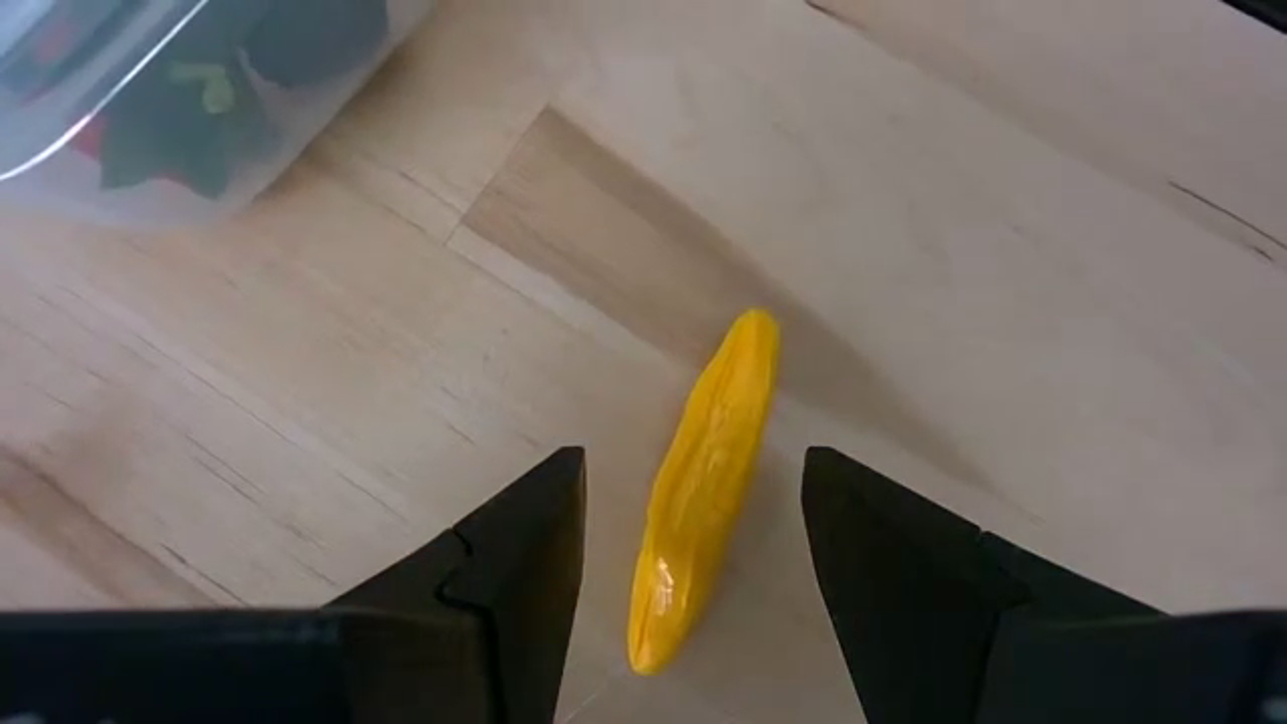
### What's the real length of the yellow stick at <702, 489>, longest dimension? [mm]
About 67 mm.

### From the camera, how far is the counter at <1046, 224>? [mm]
Close to 136 mm.

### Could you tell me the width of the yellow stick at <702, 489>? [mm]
About 15 mm, judging by the image.

